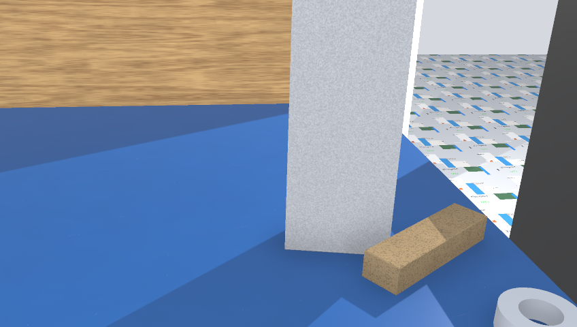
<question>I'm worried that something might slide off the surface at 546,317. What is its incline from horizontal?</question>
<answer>around 90 deg</answer>
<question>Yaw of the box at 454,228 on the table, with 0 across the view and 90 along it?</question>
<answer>around 43 deg</answer>
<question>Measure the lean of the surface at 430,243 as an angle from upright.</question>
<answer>around 90 deg</answer>
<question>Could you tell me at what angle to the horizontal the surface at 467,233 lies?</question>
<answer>around 90 deg</answer>
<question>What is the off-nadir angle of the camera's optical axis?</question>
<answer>around 68 deg</answer>
